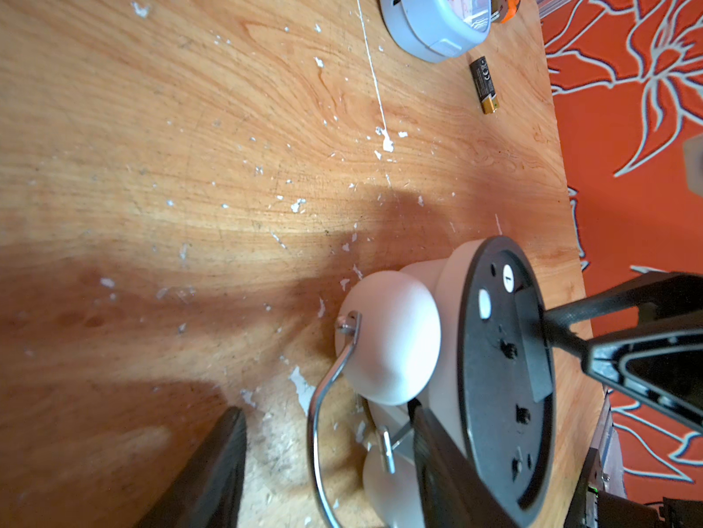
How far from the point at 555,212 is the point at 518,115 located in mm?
162

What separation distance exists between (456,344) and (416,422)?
2.6cm

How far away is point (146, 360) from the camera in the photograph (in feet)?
0.278

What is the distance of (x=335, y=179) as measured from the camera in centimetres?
14.7

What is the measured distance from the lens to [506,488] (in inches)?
4.28

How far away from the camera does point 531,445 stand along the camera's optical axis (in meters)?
0.134

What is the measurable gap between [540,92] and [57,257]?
2.093 feet

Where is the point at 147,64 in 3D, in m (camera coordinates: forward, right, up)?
(0.092, -0.067, 0.061)

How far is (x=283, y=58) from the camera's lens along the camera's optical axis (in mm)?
132

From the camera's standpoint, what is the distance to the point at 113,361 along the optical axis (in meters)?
0.079

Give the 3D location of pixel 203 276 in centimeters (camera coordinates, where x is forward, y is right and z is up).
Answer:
(9.8, -5.1, -0.4)

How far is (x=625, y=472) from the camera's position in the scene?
2.000 feet

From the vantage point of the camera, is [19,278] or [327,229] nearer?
[19,278]

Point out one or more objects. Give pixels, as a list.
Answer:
- wire handle [317, 412]

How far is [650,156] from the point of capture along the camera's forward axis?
54.4 cm

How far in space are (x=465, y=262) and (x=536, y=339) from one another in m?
0.075

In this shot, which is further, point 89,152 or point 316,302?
point 316,302

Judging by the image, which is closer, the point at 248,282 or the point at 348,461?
the point at 248,282
